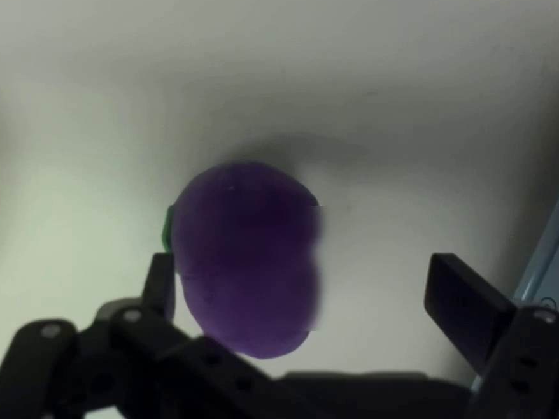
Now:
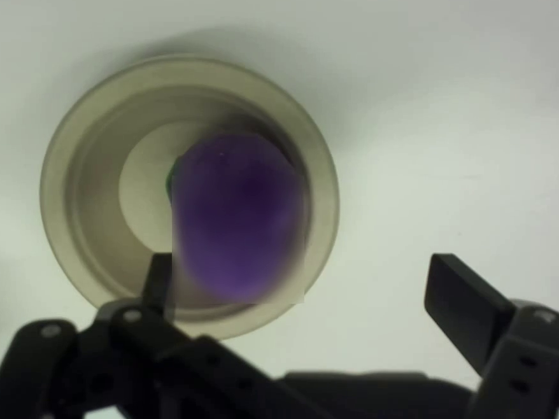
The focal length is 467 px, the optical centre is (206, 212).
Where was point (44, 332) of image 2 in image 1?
on the gripper
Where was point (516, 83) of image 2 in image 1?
hidden
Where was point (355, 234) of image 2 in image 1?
[14, 306]
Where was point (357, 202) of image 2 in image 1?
[19, 274]
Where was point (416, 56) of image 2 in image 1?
[98, 140]
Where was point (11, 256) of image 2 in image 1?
out of view
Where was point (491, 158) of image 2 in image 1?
hidden
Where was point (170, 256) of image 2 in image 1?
on the gripper
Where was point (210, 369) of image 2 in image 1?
on the gripper
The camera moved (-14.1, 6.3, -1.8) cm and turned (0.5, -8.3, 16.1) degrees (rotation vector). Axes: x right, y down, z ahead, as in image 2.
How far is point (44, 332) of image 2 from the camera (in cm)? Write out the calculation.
Match in image 1: it moves with the camera, so can't triangulate
Estimated depth ≈ 10.6 cm
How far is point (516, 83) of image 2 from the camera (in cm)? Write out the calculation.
Match in image 1: hidden, so can't triangulate
Estimated depth ≈ 25.4 cm
